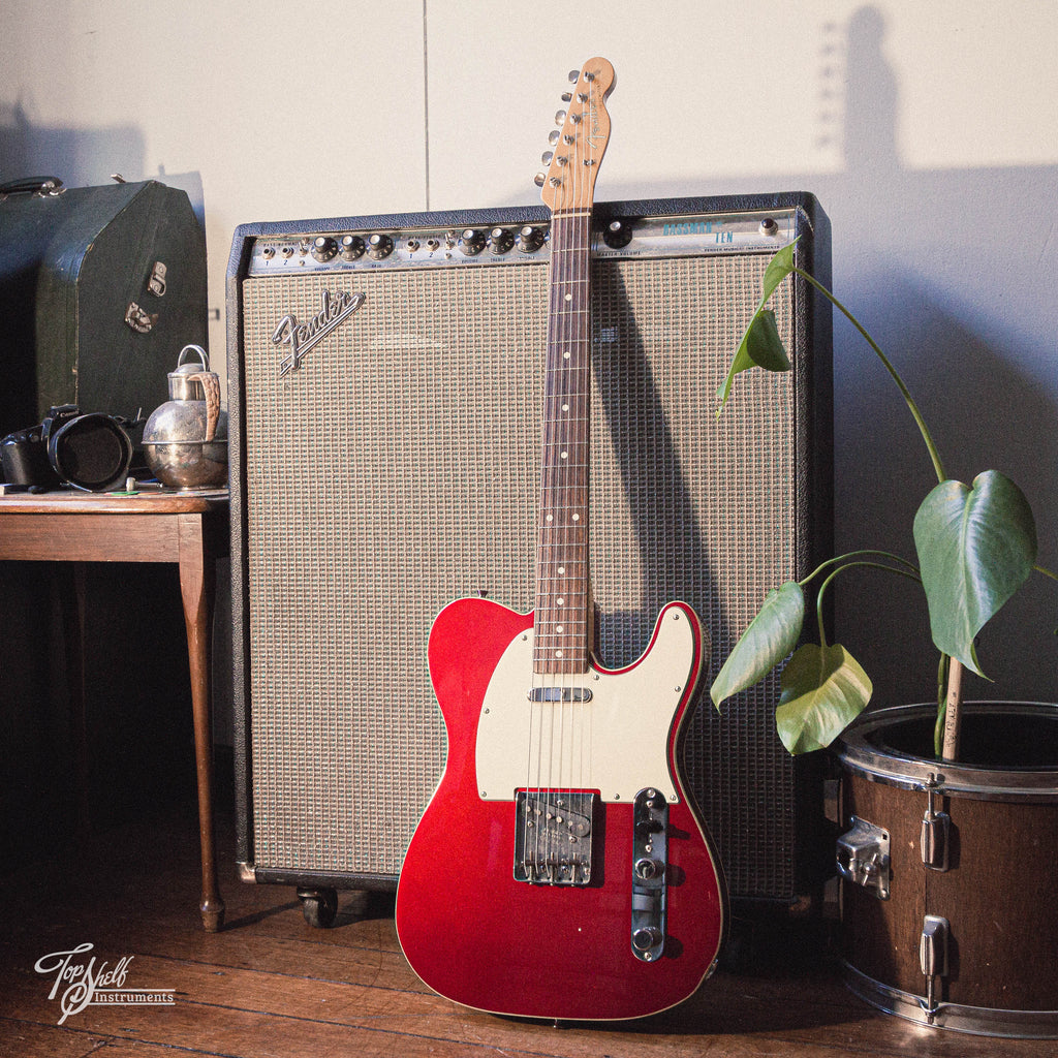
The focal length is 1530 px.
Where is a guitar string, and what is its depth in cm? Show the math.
Position in the image: (560, 510)
Endpoints: (547, 866), (579, 79)
Size in the image = √((579 - 547)² + (866 - 79)²) = 788 px
Real size ≈ 79.5 cm
Depth = focal length × real size / size in the image = 1530 × 79.5 / 788 = 154.4 cm
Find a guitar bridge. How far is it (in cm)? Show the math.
Position in the image: (554, 837)
Endpoints: (552, 884), (556, 790)
Size in the image = √((556 - 552)² + (884 - 790)²) = 94 px
Real size ≈ 9.1 cm
Depth = focal length × real size / size in the image = 1530 × 9.1 / 94 = 148.1 cm
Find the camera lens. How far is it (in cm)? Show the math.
Position in the image: (91, 452)
Endpoints: (48, 446), (131, 457)
Size in the image = √((131 - 48)² + (457 - 446)²) = 84 px
Real size ≈ 9.9 cm
Depth = focal length × real size / size in the image = 1530 × 9.9 / 84 = 180.3 cm
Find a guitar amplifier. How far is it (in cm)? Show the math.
Position in the image: (455, 500)
Endpoints: (238, 854), (783, 193)
Size in the image = √((783 - 238)² + (854 - 193)²) = 857 px
Real size ≈ 90.9 cm
Depth = focal length × real size / size in the image = 1530 × 90.9 / 857 = 162.3 cm
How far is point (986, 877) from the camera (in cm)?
144.6
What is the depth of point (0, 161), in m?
2.332
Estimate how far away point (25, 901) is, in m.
1.794
